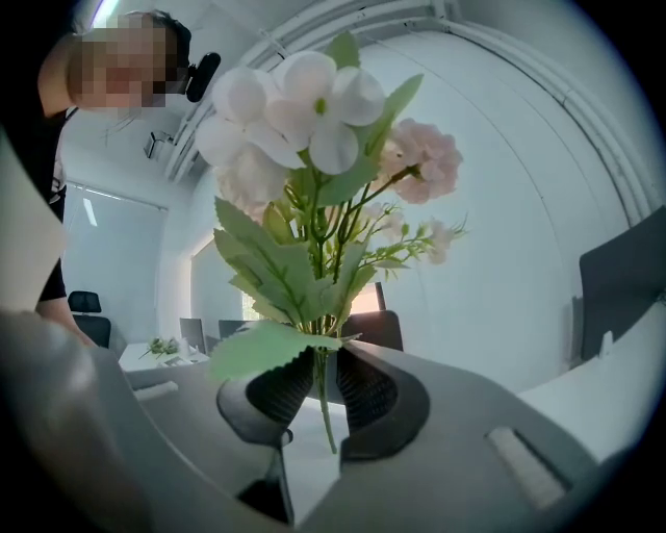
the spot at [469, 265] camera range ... 299 millimetres.
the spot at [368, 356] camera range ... 77 millimetres.
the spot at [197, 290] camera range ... 1287 millimetres.
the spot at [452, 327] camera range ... 301 millimetres.
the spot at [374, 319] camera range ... 307 millimetres.
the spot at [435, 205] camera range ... 346 millimetres.
